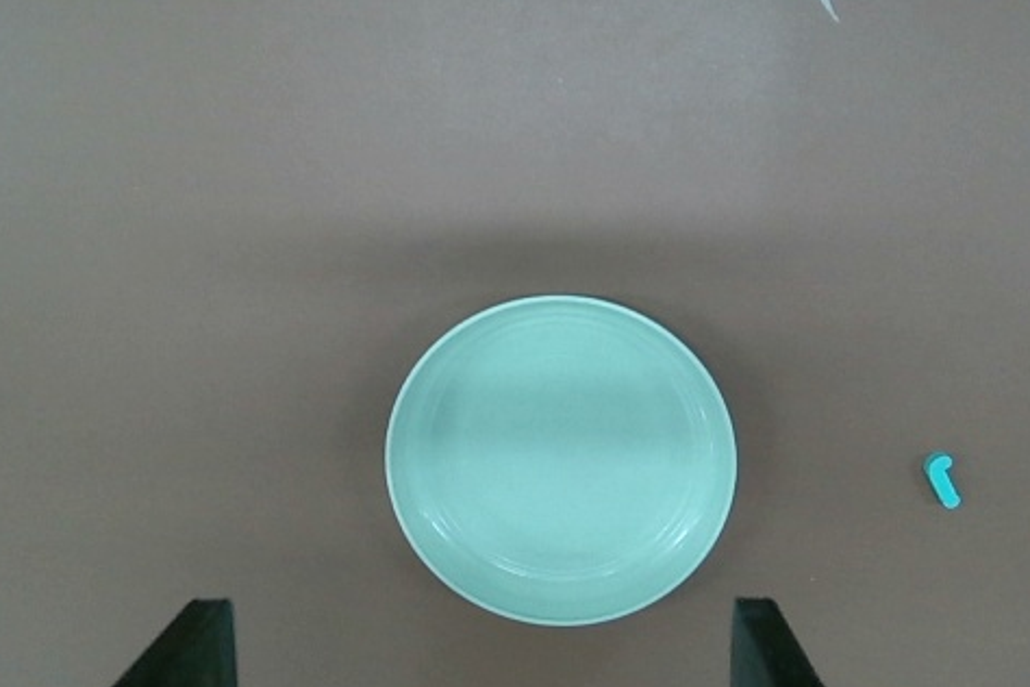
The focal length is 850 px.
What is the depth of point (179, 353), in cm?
50.0
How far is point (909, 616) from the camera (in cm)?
51.1
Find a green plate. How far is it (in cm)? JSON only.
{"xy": [563, 440], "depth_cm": 49.4}
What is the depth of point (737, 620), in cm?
15.0
